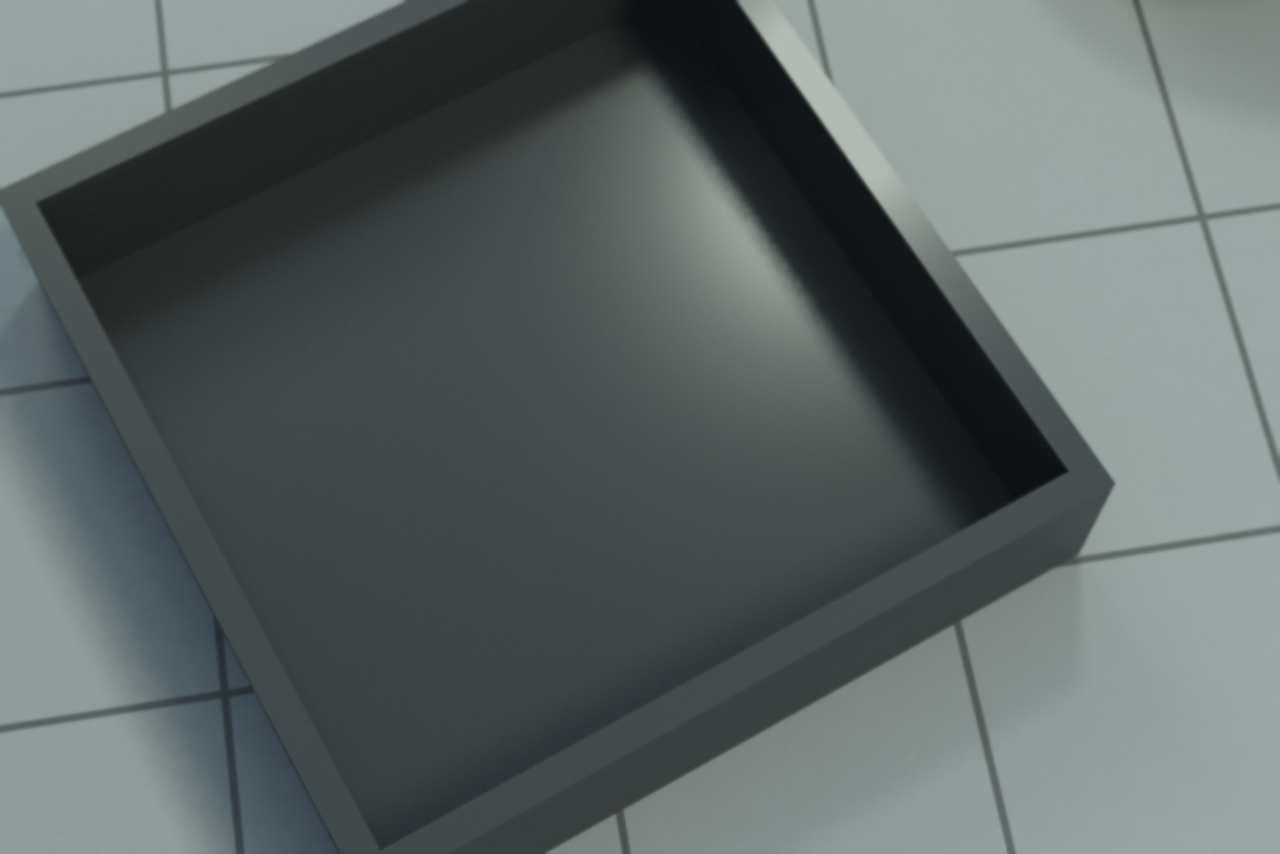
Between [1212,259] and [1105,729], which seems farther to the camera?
[1212,259]

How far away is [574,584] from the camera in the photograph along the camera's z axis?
346mm

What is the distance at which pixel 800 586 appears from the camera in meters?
0.346

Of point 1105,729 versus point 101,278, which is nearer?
point 1105,729

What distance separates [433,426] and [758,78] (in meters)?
0.077

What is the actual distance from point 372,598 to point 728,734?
5.8cm

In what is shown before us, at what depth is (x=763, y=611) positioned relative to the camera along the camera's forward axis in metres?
0.344

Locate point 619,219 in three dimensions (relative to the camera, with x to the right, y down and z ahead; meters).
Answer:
(-0.003, -0.034, 0.372)

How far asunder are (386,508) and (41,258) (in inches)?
2.51

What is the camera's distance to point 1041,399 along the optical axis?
0.331 m

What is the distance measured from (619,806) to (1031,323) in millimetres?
104

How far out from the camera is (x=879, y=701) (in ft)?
1.122

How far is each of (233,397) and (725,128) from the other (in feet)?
0.304

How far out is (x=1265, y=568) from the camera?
0.351m

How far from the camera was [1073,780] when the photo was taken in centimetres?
33.7

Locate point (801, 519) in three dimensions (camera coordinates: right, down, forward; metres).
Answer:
(0.025, 0.014, 0.351)

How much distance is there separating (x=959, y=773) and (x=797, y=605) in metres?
0.035

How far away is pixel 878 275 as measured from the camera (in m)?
0.360

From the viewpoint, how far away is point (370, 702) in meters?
0.338

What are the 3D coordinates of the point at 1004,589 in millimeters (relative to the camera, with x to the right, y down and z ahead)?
(55, 25, 345)
